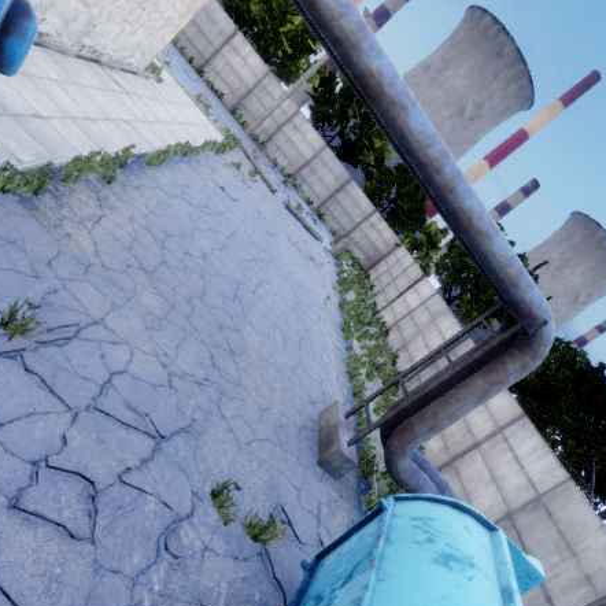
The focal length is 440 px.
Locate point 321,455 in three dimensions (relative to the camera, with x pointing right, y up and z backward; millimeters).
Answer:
(399, -3121, -8699)

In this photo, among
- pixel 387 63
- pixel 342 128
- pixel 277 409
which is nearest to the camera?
pixel 387 63

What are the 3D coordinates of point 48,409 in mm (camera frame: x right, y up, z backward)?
(-2680, -1158, -4956)

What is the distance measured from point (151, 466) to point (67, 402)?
1.18 meters

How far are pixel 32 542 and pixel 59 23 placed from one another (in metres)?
12.5

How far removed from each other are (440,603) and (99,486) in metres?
3.51

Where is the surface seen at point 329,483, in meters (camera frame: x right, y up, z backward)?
(0.55, -3.61, -8.47)

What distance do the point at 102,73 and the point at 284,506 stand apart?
44.8 feet

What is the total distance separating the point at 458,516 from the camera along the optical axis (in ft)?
16.0

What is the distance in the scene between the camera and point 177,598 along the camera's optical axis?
4.45m

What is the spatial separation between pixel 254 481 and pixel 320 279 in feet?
46.6

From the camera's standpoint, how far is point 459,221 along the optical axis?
23.1 ft

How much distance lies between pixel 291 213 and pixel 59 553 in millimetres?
22309

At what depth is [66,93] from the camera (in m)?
11.2

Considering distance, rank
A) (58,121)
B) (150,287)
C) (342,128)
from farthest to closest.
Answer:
1. (342,128)
2. (58,121)
3. (150,287)

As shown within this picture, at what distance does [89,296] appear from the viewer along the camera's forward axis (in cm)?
678

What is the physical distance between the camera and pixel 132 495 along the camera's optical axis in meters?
4.85

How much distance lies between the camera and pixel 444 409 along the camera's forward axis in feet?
27.3

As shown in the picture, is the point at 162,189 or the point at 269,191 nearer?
the point at 162,189

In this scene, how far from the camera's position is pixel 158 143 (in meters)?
14.1

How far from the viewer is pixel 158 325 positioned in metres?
7.63

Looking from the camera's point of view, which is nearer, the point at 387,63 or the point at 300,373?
the point at 387,63

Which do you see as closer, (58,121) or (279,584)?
(279,584)
